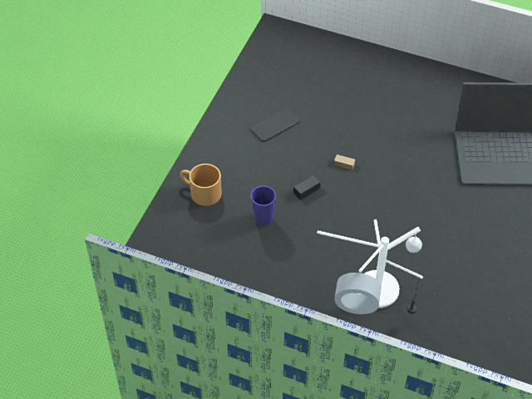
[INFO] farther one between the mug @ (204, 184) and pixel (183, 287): mug @ (204, 184)
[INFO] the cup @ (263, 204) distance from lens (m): 2.9
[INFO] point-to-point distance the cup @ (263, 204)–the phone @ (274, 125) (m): 0.4
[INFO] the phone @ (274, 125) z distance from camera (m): 3.2
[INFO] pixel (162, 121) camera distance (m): 4.2
